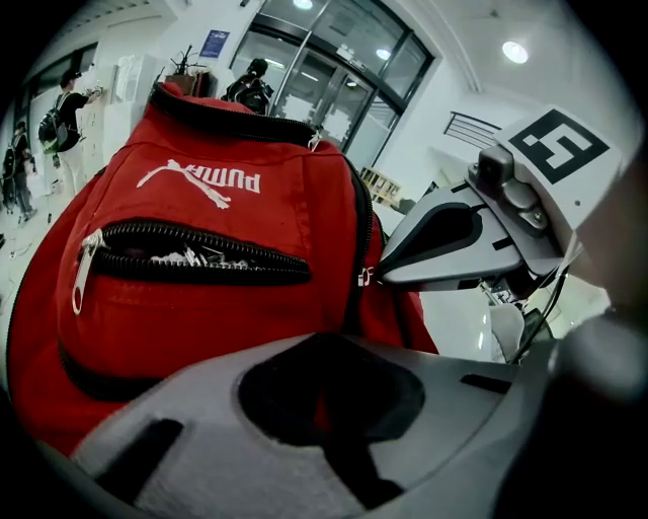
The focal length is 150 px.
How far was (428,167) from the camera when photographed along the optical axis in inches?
140.84

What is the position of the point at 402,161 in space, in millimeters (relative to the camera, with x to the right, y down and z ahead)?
(1978, -2410, 3185)

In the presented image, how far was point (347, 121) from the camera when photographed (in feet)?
7.988

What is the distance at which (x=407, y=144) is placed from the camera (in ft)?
9.366

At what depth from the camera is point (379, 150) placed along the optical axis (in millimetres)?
3163

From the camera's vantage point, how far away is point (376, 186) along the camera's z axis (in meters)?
2.171

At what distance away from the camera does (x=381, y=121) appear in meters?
2.626

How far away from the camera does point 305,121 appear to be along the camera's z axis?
7.254 ft

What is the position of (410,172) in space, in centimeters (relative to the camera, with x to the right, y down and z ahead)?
(239.6, -234.3, 353.1)

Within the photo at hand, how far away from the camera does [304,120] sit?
219.3cm

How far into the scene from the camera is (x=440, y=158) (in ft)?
10.622
